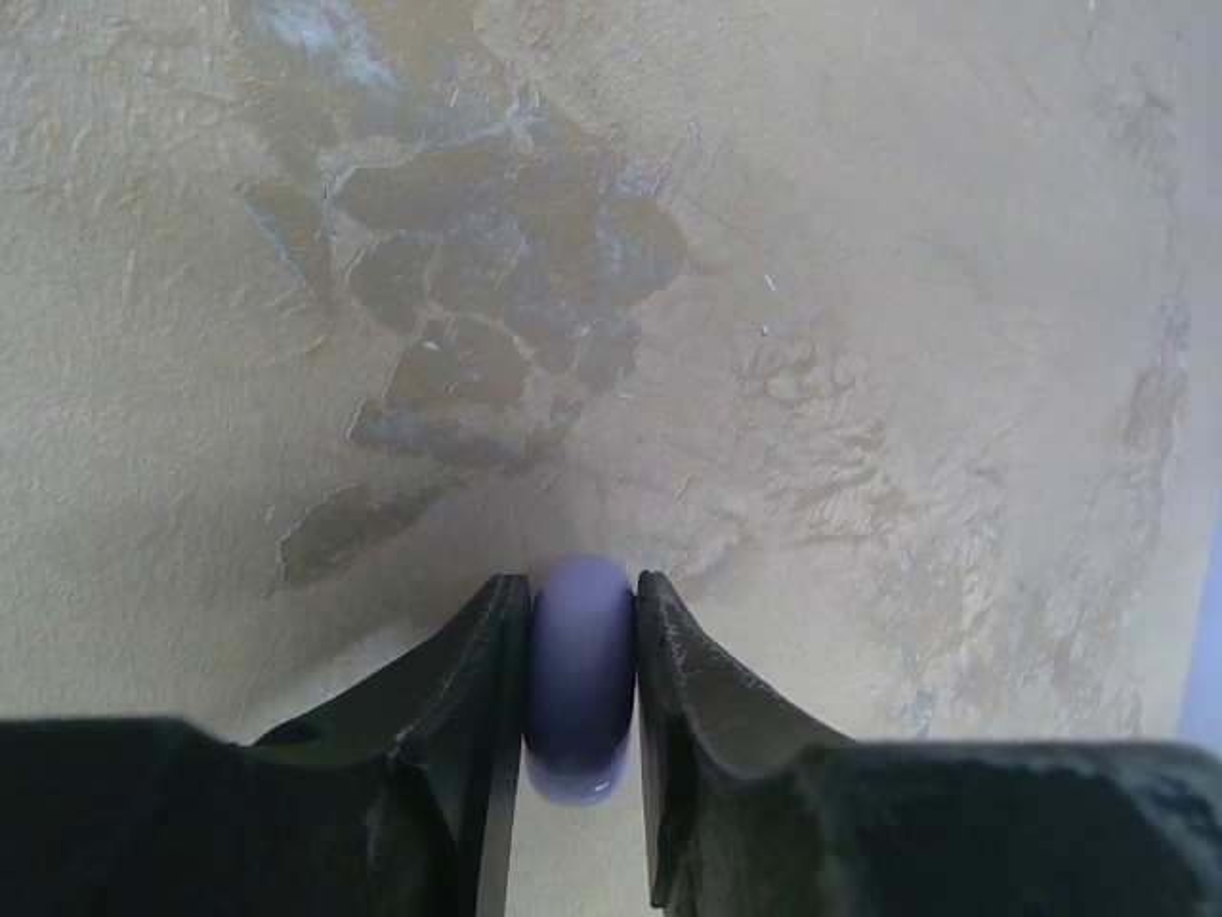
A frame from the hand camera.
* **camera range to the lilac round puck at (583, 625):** 12.2 cm
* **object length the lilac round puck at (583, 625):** 4.4 cm
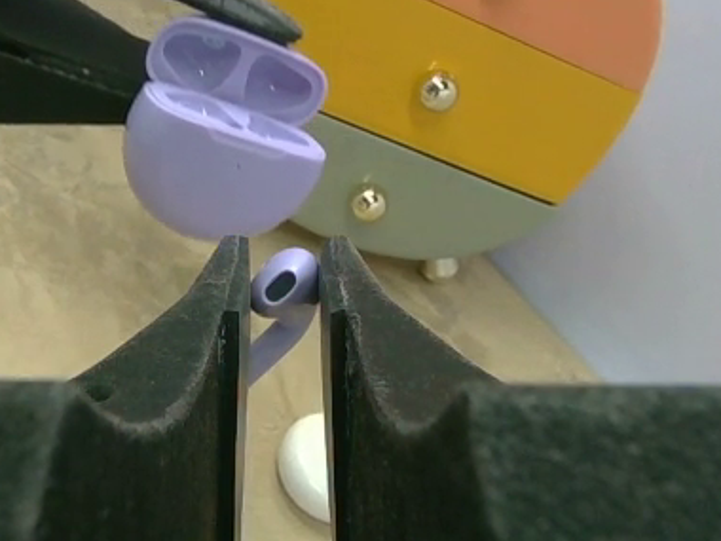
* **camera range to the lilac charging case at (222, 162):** 17.2 cm
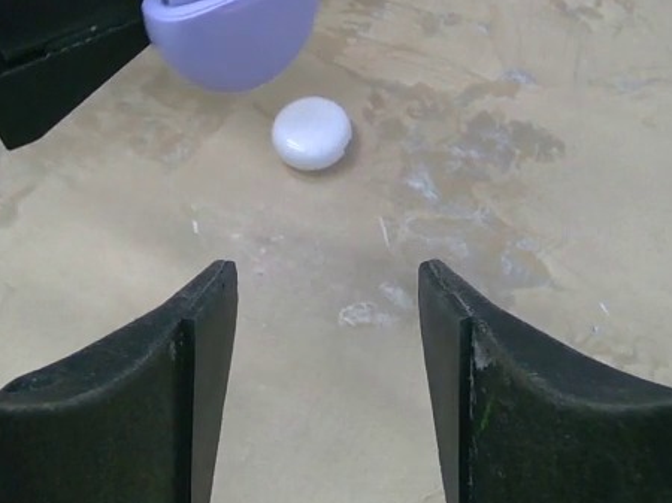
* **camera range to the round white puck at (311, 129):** 35.7 cm
